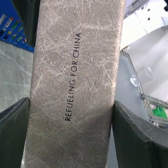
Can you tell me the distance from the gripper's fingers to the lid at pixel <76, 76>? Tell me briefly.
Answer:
The straight-line distance between the gripper tips and the lid at pixel <76, 76> is 1 inch.
